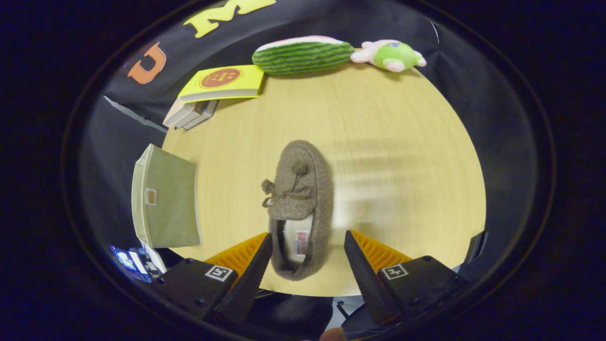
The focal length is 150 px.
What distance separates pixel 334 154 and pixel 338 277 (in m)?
0.252

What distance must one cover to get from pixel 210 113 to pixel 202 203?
14.10 inches

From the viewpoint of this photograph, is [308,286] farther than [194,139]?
No

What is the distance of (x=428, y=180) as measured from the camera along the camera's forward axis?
0.689 ft

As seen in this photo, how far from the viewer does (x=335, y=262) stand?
221mm

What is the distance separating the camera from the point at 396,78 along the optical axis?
0.295 meters

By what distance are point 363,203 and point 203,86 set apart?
0.559 m

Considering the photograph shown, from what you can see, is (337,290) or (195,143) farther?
(195,143)

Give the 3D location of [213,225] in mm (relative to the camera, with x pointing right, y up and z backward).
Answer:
(-230, -136, -308)

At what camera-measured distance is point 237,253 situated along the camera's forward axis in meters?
0.098

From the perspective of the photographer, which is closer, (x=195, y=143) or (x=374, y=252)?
(x=374, y=252)

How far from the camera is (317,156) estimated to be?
0.218 meters

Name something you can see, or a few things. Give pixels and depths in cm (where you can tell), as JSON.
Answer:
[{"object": "brown slipper", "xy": [299, 203], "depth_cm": 18.4}, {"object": "watermelon-striped plush", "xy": [303, 54]}, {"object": "storage box", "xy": [166, 199]}, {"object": "pale wooden table", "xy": [402, 142], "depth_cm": 24.1}, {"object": "books", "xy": [222, 84], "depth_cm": 33.2}]

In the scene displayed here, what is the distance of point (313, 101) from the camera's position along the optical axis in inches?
12.88

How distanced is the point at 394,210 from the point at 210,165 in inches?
17.26

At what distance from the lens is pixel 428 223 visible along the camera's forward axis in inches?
7.45

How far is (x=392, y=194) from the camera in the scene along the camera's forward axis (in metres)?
0.223

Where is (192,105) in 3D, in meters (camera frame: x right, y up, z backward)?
(-0.385, 0.271, -0.356)
